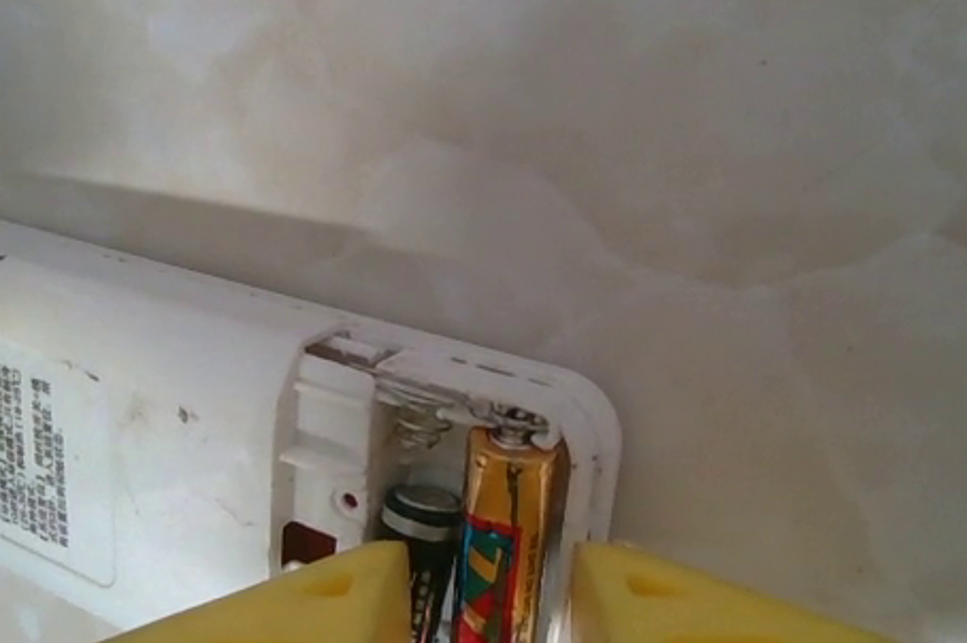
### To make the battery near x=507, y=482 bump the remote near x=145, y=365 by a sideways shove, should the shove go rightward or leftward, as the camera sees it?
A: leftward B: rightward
A

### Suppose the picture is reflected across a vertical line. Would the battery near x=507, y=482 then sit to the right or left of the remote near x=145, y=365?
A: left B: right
A

